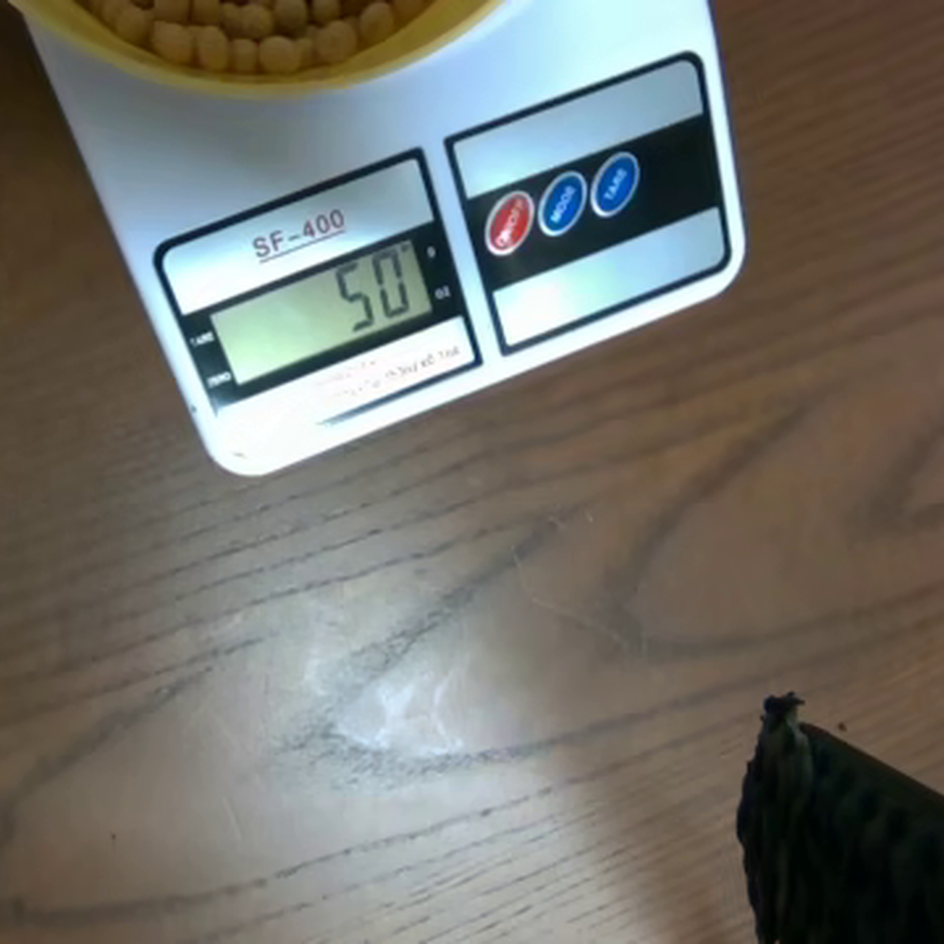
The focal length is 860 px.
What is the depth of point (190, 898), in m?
0.256
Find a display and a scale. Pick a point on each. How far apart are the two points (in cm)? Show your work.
Display: pixel (347, 302), depth ≈ 20.7 cm
Scale: pixel (410, 232), depth ≈ 20.4 cm
Difference in the image plane ≈ 2.2 cm
Depth difference = 20.7 - 20.4 = 0.3 cm
Distance = sqrt(difference in the image plane^2 + depth difference^2) = sqrt(2.2^2 + 0.3^2) = 2.2 cm
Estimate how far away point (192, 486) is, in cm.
23.0
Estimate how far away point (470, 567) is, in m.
0.248
